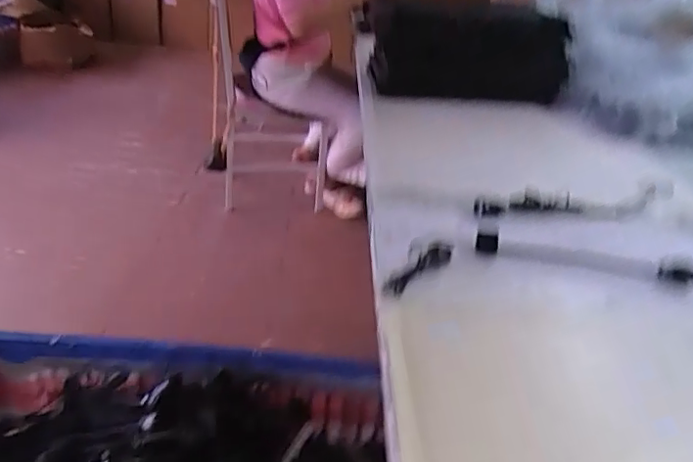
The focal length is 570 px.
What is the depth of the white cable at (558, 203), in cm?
82.8
